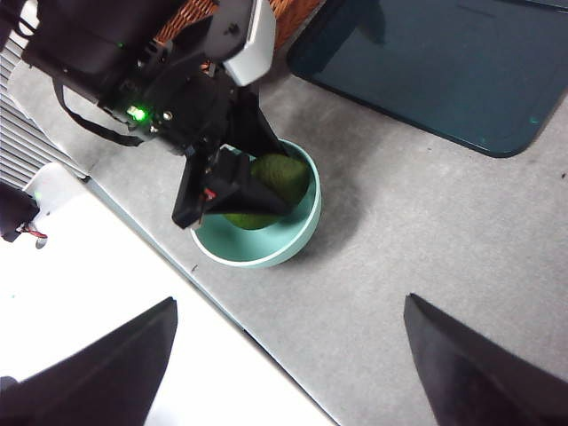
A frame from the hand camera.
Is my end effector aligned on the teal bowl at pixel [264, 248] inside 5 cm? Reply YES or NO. NO
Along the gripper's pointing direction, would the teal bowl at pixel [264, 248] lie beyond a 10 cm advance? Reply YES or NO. YES
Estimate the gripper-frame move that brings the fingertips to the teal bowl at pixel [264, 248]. 2.4 cm left / 8.9 cm down / 22.0 cm forward
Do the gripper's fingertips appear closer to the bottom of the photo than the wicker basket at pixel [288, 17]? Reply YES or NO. YES
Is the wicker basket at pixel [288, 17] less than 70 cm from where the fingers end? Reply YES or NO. YES
